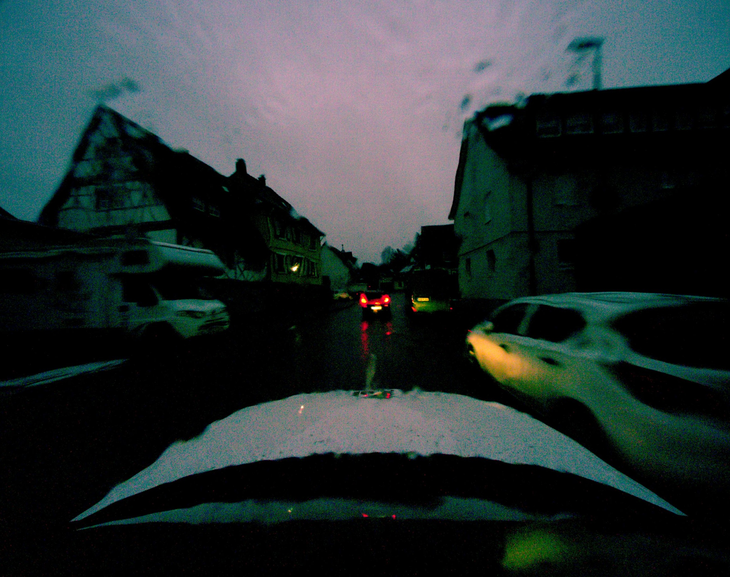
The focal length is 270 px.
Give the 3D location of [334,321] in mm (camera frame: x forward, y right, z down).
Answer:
(12932, -1685, 1631)

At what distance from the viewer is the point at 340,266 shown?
4717cm

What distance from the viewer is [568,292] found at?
3000 mm

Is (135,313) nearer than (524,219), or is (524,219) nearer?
(135,313)

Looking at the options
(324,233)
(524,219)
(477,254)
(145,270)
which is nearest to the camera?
(145,270)

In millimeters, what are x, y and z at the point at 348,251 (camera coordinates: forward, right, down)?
(49706, -3930, -6323)

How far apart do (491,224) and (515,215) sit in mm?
2031

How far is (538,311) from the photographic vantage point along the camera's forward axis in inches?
122

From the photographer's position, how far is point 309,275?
27.2 meters

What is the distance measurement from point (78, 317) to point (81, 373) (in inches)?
119

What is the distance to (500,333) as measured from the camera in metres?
3.72

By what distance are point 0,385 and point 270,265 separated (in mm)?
16042

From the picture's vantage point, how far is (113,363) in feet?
19.3

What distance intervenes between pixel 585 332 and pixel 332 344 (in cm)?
616

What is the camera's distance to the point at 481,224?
14.1 m

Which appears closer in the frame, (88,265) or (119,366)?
(119,366)

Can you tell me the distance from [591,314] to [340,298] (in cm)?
3224

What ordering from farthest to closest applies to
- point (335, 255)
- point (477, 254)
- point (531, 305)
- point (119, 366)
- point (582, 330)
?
point (335, 255), point (477, 254), point (119, 366), point (531, 305), point (582, 330)

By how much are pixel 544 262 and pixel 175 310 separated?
41.4 feet

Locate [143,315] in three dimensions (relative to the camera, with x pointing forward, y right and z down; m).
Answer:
(7.02, -5.84, 0.74)

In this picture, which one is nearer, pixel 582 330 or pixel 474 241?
pixel 582 330

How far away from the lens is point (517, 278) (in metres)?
10.9

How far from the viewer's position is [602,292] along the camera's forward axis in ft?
9.24
